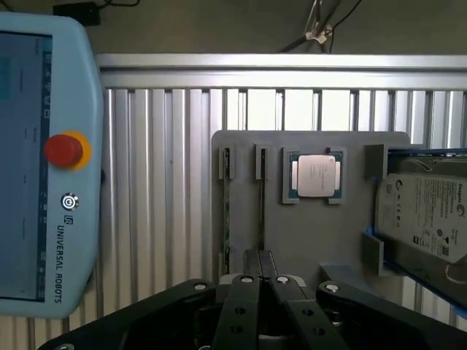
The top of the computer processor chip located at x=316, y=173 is 23 mm above the table.
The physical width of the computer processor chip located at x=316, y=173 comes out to 38 mm.
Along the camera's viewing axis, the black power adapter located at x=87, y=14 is 1155 mm out.
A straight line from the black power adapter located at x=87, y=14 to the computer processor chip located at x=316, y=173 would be 1283 mm long.
